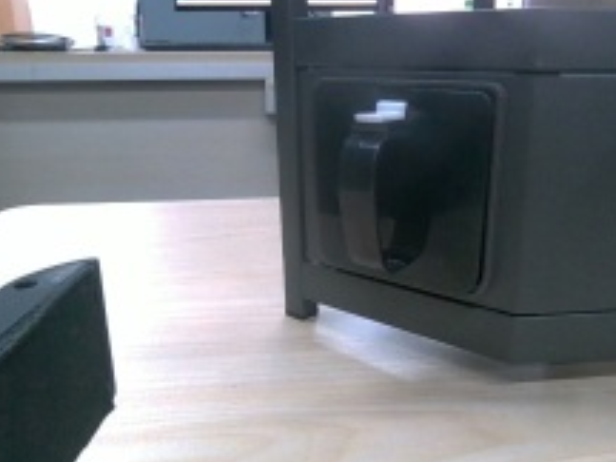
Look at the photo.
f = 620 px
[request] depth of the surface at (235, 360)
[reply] 27.2 cm
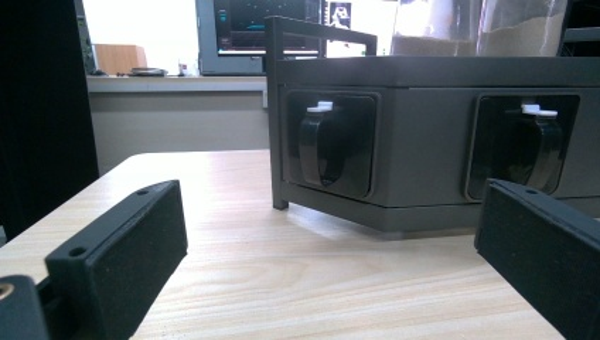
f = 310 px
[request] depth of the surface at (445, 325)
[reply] 16.5 cm
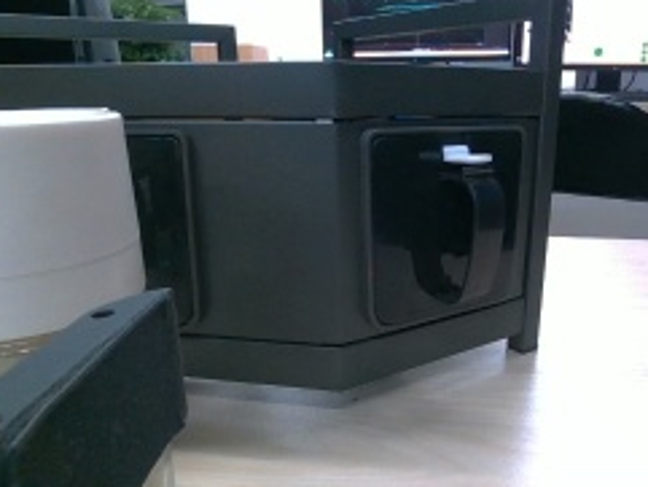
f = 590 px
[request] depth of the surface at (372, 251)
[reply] 21.5 cm
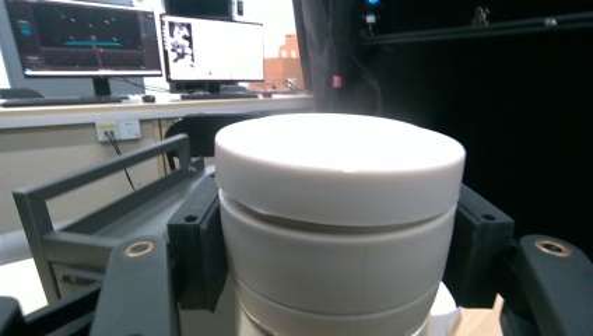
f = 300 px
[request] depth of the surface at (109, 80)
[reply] 169.1 cm
